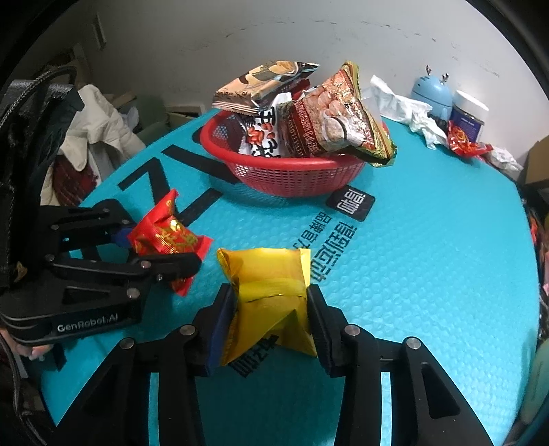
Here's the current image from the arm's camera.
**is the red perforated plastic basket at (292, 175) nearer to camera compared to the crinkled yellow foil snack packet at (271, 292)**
no

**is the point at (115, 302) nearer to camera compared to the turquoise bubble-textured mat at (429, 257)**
yes

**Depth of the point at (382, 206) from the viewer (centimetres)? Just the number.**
17.1

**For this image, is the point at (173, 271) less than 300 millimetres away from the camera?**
yes

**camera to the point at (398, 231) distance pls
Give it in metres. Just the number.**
0.153

